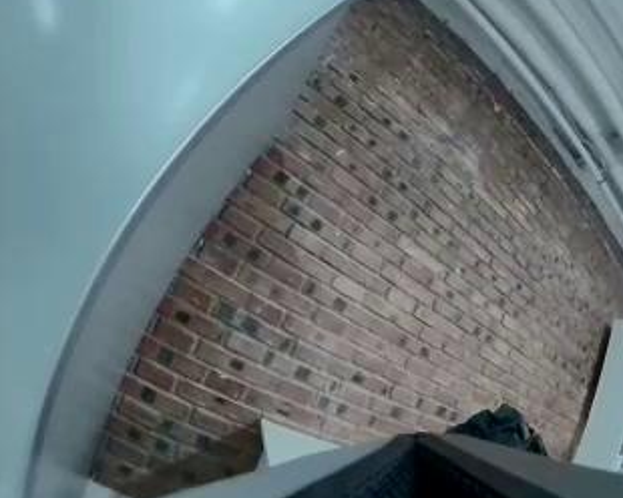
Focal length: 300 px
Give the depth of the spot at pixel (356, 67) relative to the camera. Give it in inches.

41.8 inches.

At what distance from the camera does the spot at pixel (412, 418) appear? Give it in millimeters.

About 926 millimeters from the camera.

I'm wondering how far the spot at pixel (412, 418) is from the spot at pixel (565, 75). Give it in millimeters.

About 2000 millimeters apart.

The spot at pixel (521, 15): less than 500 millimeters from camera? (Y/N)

N

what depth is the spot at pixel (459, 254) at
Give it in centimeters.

Close to 106.4 centimeters.

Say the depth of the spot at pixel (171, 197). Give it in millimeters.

It's 353 millimeters away.

